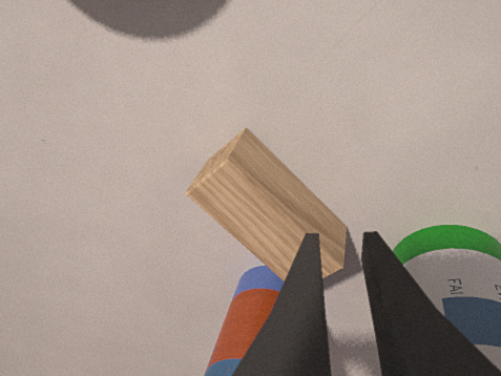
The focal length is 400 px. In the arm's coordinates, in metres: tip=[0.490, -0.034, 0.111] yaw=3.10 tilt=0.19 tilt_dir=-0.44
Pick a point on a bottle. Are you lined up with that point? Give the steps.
Bottle: at (487, 309)
Going straight down, the gripper lands at: (351, 129)
Gap right in the picture ≈ 0.049 m
Gap up in the picture ≈ -0.044 m
Picture right, in the arm's axes = (cos(yaw), sin(yaw)) = (cos(3.10), sin(3.10)) = (-0.999, 0.042)
Picture up, in the arm's axes = (-sin(yaw), cos(yaw)) = (-0.042, -0.999)
Move = gap right * picture right + gap up * picture up = 0.049 * (-0.999, 0.042) + (-0.044) * (-0.042, -0.999) = (-0.047, 0.046) m
Goal = tip + move = (0.490, -0.034) + (-0.047, 0.046) = (0.443, 0.012) m
Length of the move = sqrt((-0.047)^2 + 0.046^2) = 0.066 m
Lined up (within 0.02 m)? 0.066 >= 0.02, so no
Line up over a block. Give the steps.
Block: at (266, 206)
Going straight down, the gripper lands at: (351, 129)
Gap right in the picture ≈ -0.031 m
Gap up in the picture ≈ -0.020 m
Picture right, in the arm's axes = (cos(yaw), sin(yaw)) = (cos(3.10), sin(3.10)) = (-0.999, 0.042)
Picture up, in the arm's axes = (-sin(yaw), cos(yaw)) = (-0.042, -0.999)
Move = gap right * picture right + gap up * picture up = -0.031 * (-0.999, 0.042) + (-0.020) * (-0.042, -0.999) = (0.032, 0.019) m
Goal = tip + move = (0.490, -0.034) + (0.032, 0.019) = (0.522, -0.015) m
Length of the move = sqrt(0.032^2 + 0.019^2) = 0.037 m
Already lined up (within 0.02 m)? 0.037 >= 0.02, so no
